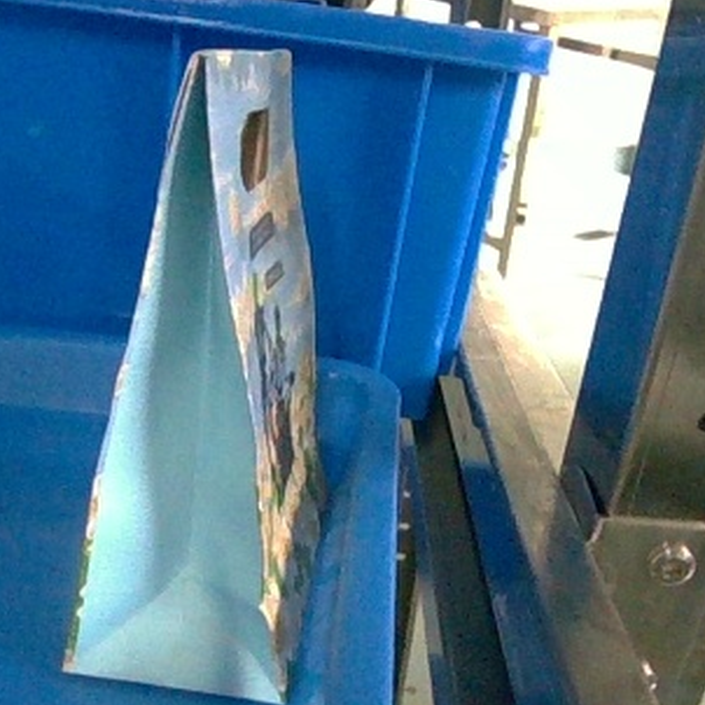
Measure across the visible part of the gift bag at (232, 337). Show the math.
Physical size ~ 19.3 cm
Endpoints: (178, 686), (277, 52)
Size in pixels = sqrt((277 - 178)**2 + (686 - 52)**2) = 642 px
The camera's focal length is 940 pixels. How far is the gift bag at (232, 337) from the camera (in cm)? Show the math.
Depth = focal length * physical size / size in pixels = 940 * 19.3 / 642 = 28.3 cm
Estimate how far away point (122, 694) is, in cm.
25.5
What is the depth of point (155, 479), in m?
0.247
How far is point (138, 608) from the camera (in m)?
0.263
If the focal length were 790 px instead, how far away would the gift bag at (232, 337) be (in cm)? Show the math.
Depth = focal length * physical size / size in pixels = 790 * 19.3 / 642 = 23.7 cm
